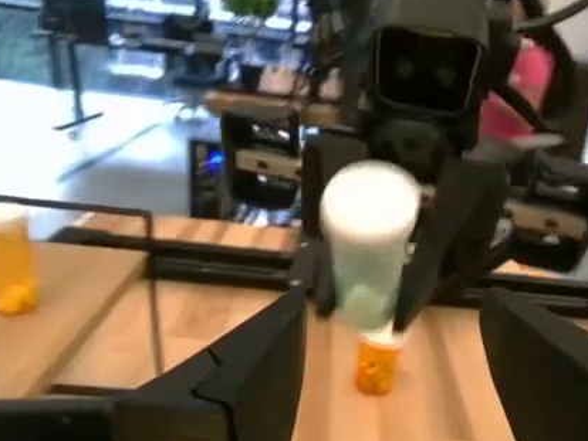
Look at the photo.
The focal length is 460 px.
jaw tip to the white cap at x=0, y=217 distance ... 24.0 cm
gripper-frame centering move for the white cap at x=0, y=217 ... 19.8 cm to the left / 2.2 cm down
